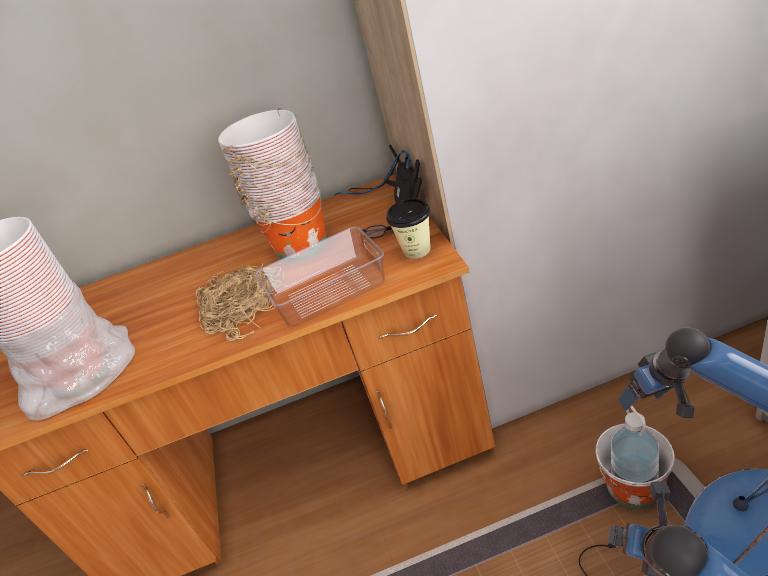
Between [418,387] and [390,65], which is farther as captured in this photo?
[418,387]

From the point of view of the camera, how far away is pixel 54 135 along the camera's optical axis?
1.476 m

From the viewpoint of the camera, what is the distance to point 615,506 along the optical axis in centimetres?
156.5

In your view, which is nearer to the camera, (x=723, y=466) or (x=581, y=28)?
(x=581, y=28)

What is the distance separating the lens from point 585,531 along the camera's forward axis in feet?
5.029

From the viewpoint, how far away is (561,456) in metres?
1.721

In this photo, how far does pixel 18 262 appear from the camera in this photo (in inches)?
44.14

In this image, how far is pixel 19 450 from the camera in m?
1.305

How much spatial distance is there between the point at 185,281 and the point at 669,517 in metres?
1.345

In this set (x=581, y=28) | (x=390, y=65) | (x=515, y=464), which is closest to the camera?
(x=581, y=28)

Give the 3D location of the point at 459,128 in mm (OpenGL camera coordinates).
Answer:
(159, 336, -1295)

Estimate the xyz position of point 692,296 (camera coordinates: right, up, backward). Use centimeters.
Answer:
(89.8, -2.5, -178.7)

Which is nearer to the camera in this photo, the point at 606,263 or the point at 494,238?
the point at 494,238

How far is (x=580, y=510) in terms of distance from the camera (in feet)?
5.181

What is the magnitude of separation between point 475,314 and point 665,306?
2.000ft

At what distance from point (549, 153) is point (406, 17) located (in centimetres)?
45.9

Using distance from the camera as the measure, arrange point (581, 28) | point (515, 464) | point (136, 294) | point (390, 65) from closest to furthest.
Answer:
point (581, 28), point (390, 65), point (136, 294), point (515, 464)

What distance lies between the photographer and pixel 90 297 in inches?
63.98

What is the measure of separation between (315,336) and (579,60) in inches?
32.12

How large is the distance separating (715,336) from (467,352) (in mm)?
917

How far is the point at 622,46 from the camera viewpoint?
1.300 meters

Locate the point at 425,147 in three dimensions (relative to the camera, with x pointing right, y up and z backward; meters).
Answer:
(0.091, 0.308, -1.345)

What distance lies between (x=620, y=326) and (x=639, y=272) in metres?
0.181
